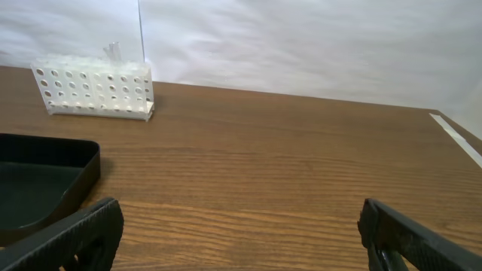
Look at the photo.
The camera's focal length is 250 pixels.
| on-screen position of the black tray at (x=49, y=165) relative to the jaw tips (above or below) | above |
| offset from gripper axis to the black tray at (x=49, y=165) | 26.6 cm left; 12.0 cm down |
